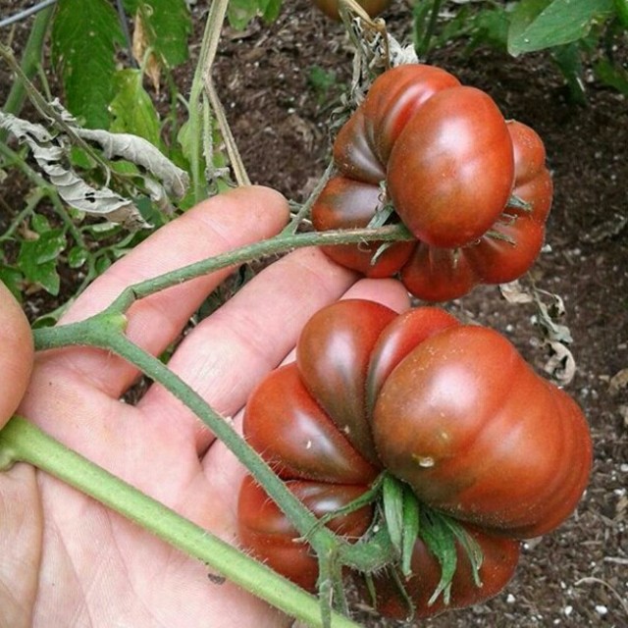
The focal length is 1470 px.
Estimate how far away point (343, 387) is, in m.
0.42
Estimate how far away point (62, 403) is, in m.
0.45
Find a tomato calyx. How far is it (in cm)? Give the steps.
Location: (428, 533)
Opposite edges: (382, 482), (477, 587)
Span in the image = sqrt((477 - 382)^2 + (587 - 482)^2) = 142 px
Physical span: about 3.9 cm
Depth = focal length * physical span / span in the image = 1470 * 3.9 / 142 = 40.4 cm
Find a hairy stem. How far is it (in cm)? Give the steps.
Location: (256, 253)
Opposite edges: (112, 303), (403, 227)
Span in the image = sqrt((403 - 112)^2 + (303 - 227)^2) = 301 px
Physical span: about 8.9 cm
Depth = focal length * physical span / span in the image = 1470 * 8.9 / 301 = 43.5 cm
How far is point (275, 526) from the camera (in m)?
0.42
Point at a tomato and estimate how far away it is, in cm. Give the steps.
Location: (415, 438)
Opposite edges: (244, 417), (589, 467)
Span in the image = sqrt((589 - 244)^2 + (467 - 417)^2) = 349 px
Physical span: about 9.7 cm
Depth = focal length * physical span / span in the image = 1470 * 9.7 / 349 = 40.9 cm
